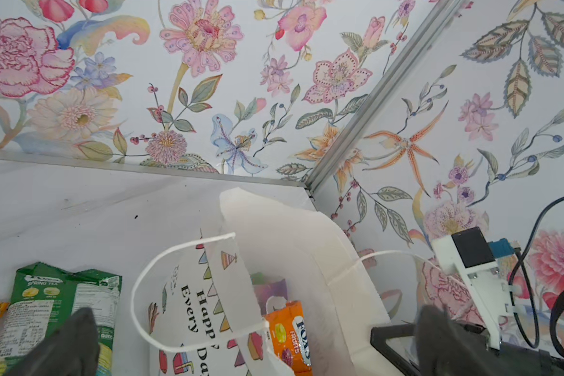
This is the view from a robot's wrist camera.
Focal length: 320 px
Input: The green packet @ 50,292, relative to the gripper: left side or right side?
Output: left
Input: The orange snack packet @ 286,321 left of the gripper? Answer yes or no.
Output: no
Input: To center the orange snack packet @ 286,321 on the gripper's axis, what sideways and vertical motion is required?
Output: right 1.4 in, then down 9.4 in
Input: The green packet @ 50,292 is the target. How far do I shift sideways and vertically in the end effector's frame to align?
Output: left 10.3 in, then down 10.1 in
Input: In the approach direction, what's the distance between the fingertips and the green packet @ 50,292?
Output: ~9.1 in
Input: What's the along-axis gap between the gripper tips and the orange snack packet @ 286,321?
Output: ~6.9 in
